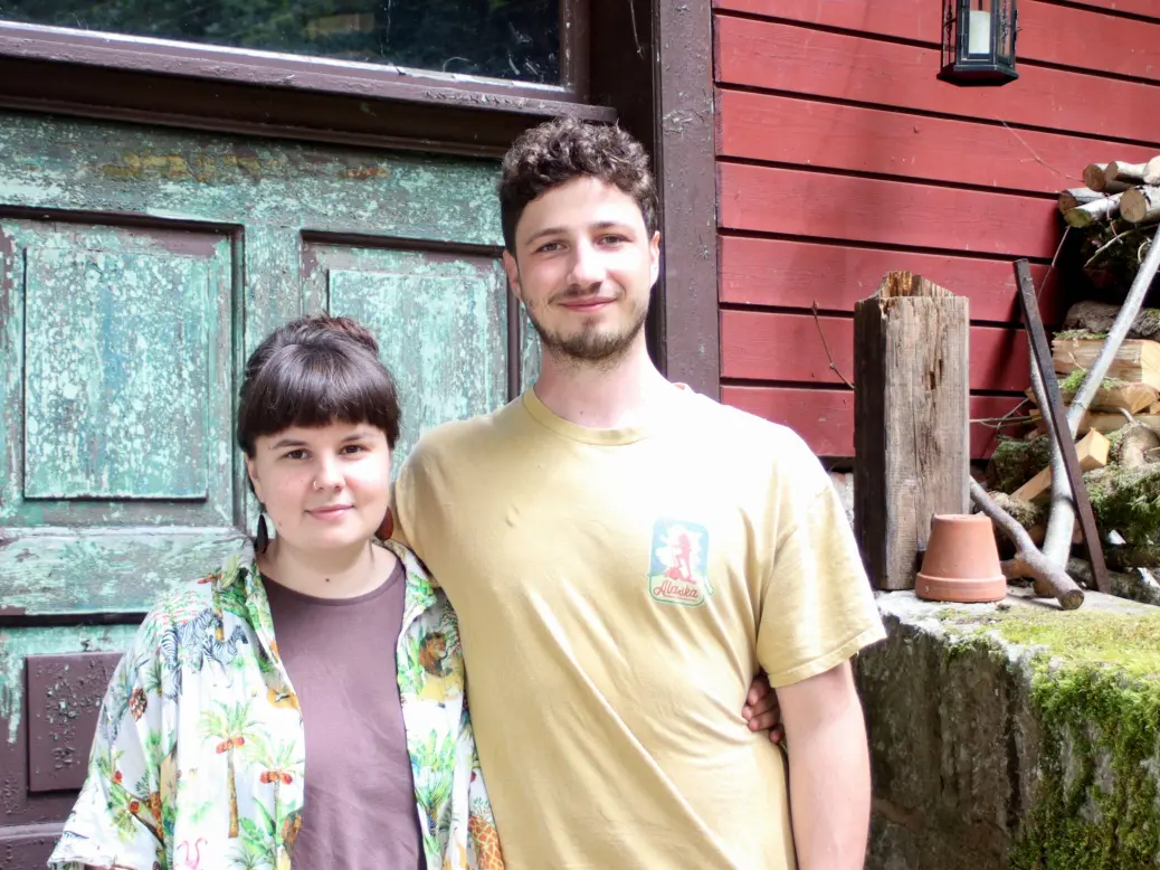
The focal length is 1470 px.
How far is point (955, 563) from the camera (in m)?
3.01
